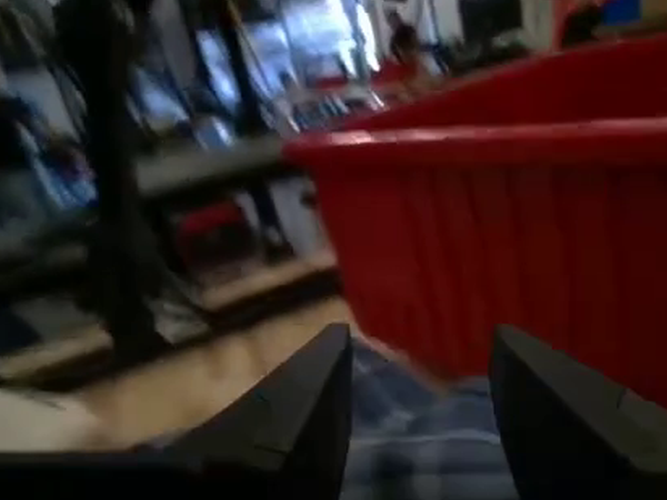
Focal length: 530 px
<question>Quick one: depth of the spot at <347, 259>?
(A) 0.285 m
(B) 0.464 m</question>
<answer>(B)</answer>
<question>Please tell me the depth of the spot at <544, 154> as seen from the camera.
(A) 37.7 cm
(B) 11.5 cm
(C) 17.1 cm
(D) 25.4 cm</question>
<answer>(D)</answer>
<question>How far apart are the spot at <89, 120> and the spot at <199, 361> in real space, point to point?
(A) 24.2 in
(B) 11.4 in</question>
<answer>(B)</answer>
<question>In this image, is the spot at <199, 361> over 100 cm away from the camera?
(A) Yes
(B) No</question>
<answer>(B)</answer>
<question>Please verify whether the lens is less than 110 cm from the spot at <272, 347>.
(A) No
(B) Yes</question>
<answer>(B)</answer>
